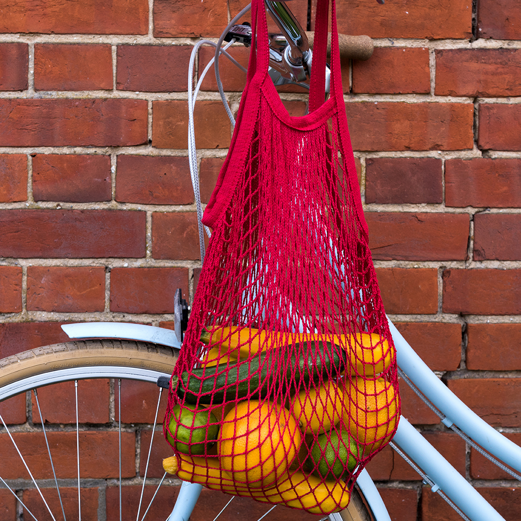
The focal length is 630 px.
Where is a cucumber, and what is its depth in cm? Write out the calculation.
Position in the image: (262, 373)
Opposite edges: (173, 391), (345, 356)
Size in the image = sqrt((345 - 173)**2 + (391 - 356)**2) = 176 px
Real size ~ 17.9 cm
Depth = focal length * real size / size in the image = 630 * 17.9 / 176 = 64.1 cm
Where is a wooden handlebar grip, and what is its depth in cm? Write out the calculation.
Position in the image: (349, 46)
Opposite edges: (307, 38), (372, 50)
Size in the image = sqrt((372 - 307)**2 + (50 - 38)**2) = 66 px
Real size ~ 10.1 cm
Depth = focal length * real size / size in the image = 630 * 10.1 / 66 = 96.4 cm
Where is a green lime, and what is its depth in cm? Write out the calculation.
Position in the image: (333, 455)
Opposite edges: (312, 471), (354, 439)
Size in the image = sqrt((354 - 312)**2 + (471 - 439)**2) = 53 px
Real size ~ 5.4 cm
Depth = focal length * real size / size in the image = 630 * 5.4 / 53 = 64.2 cm
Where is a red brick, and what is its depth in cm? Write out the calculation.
Position in the image: (410, 125)
Opposite edges: (349, 124), (471, 127)
Size in the image = sqrt((471 - 349)**2 + (127 - 124)**2) = 122 px
Real size ~ 19.8 cm
Depth = focal length * real size / size in the image = 630 * 19.8 / 122 = 102.2 cm
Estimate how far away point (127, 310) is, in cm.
103.8
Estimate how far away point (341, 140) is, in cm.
69.7
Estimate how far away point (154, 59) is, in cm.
101.3
